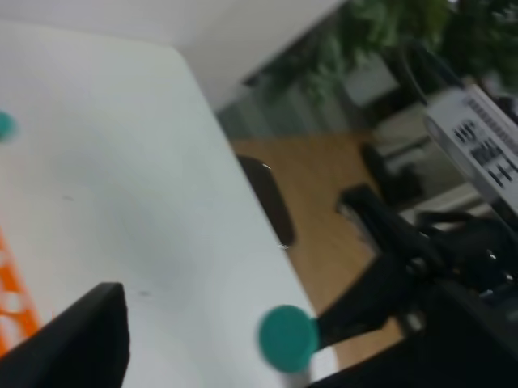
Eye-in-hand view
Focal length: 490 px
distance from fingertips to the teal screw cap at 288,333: 3 inches
